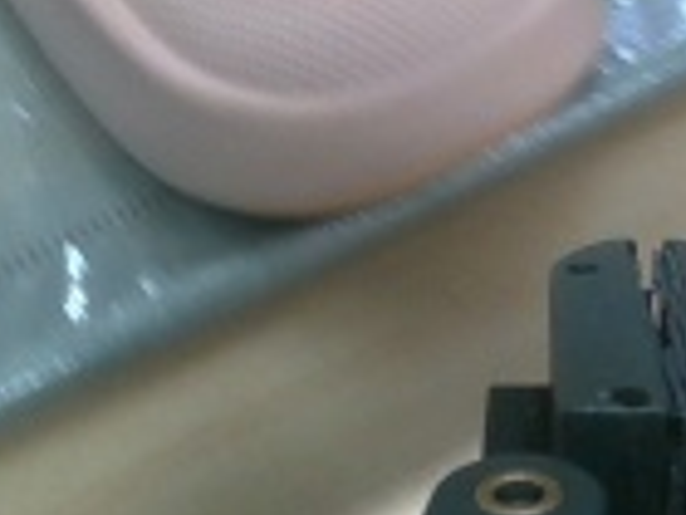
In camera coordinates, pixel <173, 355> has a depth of 0.184 m.
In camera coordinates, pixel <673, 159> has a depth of 0.193 m.
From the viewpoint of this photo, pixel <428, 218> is 0.191 m away.
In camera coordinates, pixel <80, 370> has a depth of 0.181 m.
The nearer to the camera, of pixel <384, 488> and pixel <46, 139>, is pixel <384, 488>.
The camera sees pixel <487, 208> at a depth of 0.192 m.
